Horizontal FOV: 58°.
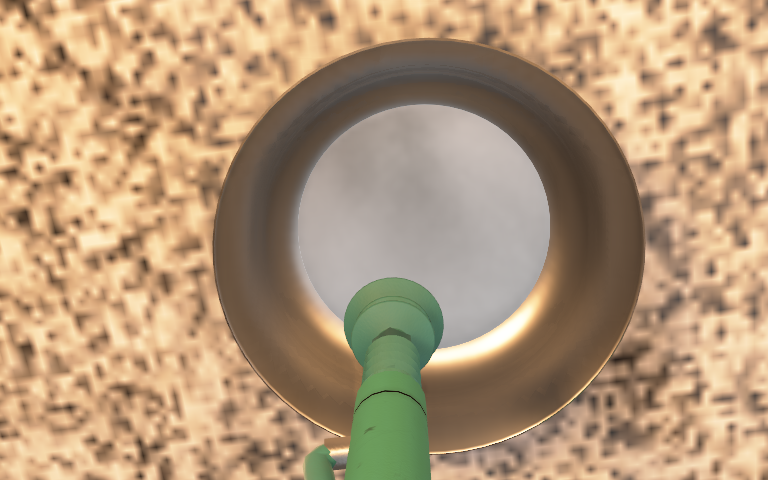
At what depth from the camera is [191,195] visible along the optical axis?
1.140 ft

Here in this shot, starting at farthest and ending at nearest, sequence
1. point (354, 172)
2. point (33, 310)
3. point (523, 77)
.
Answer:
point (33, 310)
point (354, 172)
point (523, 77)

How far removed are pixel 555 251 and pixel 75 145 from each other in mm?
241

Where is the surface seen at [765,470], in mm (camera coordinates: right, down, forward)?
(206, 125, 377)

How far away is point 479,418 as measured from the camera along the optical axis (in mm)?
323

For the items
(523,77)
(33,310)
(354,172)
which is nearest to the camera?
(523,77)

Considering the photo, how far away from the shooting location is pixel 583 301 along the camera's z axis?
32.3 cm

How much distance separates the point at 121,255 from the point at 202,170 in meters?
0.06

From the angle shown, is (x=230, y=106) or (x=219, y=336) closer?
(x=230, y=106)

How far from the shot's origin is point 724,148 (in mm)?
335

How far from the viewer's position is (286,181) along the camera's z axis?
32.9 cm

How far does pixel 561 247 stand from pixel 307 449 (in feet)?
0.57

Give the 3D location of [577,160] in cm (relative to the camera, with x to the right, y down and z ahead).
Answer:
(8.6, -3.5, 31.0)

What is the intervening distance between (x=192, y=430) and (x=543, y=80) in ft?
0.85

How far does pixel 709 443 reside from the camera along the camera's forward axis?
37.3 centimetres

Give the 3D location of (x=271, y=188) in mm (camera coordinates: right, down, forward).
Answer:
(-52, -24, 323)

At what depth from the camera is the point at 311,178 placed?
1.105 ft

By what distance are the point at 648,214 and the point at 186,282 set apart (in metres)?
0.23

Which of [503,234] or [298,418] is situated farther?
[298,418]

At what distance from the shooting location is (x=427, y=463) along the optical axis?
0.14 meters

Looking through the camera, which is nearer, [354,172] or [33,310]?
[354,172]

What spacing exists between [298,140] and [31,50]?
13.7 centimetres

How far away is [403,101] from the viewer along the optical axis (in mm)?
325
